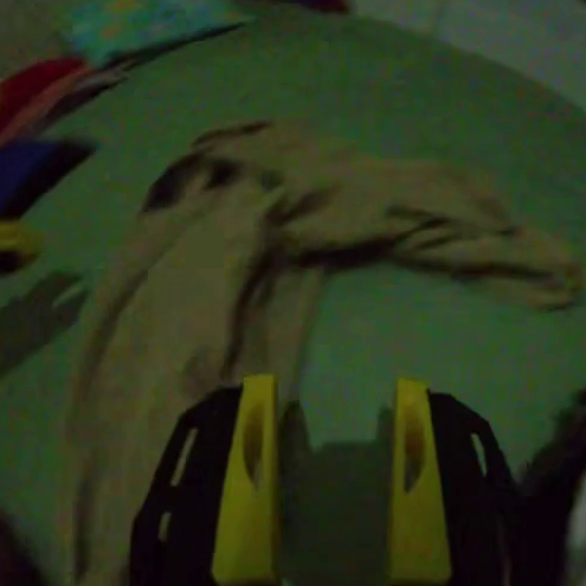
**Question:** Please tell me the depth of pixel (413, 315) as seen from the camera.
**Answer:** Around 333mm.

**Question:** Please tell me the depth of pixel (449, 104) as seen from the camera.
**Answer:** Around 674mm.

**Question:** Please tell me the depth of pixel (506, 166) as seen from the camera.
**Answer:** Around 530mm.

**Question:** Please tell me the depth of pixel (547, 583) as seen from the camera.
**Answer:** Around 124mm.

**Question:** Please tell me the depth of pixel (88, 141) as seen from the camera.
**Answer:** Around 593mm.

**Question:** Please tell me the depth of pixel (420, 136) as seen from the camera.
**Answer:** Around 561mm.

